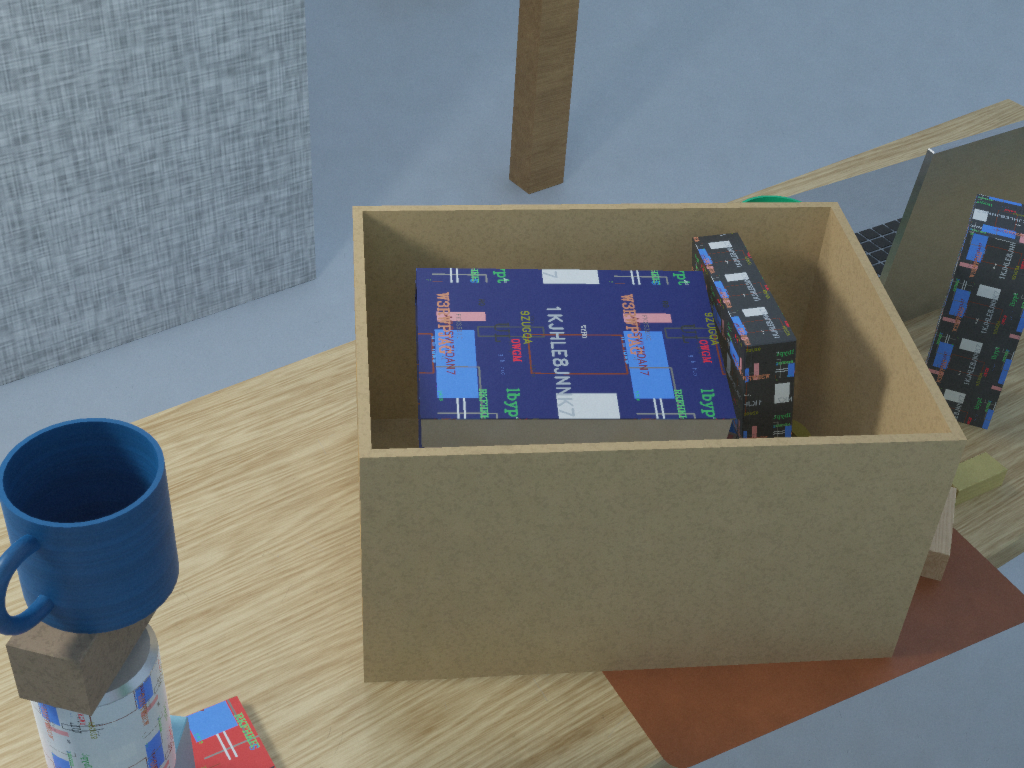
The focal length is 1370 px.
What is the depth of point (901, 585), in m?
0.995
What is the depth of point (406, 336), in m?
1.172
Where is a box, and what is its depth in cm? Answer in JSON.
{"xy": [981, 312], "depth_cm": 119.9}
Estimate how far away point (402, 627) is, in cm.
96.7
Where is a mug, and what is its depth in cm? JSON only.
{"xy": [93, 555], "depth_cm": 69.3}
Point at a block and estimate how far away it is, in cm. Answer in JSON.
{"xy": [977, 477], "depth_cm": 118.3}
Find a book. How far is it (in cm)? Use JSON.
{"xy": [567, 357], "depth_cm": 99.6}
